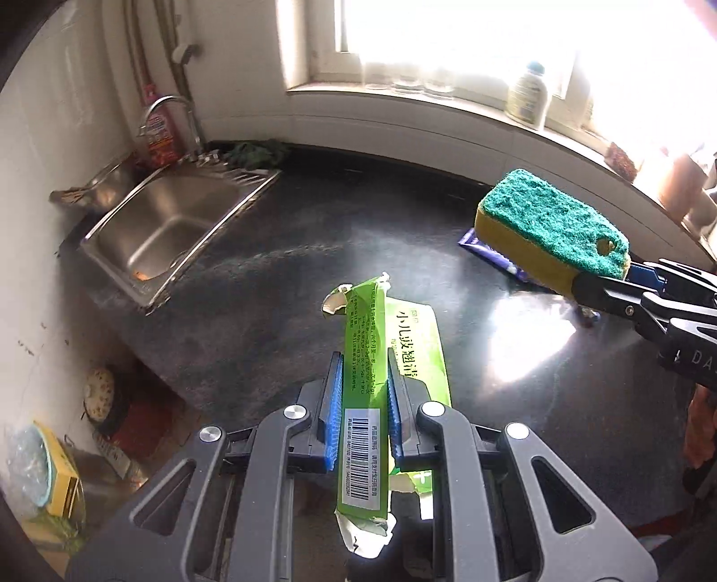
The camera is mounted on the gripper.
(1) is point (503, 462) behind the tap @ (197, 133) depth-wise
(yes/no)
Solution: No.
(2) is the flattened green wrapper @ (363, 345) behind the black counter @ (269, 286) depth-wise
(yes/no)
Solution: No.
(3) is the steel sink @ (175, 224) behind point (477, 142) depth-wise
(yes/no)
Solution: Yes.
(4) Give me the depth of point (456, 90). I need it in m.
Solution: ~0.400 meters.
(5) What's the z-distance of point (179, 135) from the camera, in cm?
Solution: ~60.4 centimeters.
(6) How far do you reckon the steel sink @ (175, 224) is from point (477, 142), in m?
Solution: ~0.837 meters.
